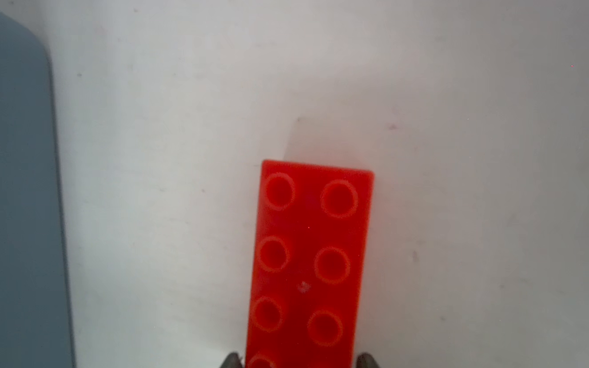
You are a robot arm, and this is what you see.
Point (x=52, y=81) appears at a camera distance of 5.0 inches.
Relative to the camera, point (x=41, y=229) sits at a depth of 4.6 inches.
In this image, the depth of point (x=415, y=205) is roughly 3.6 inches.
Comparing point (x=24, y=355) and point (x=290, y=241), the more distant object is point (x=24, y=355).
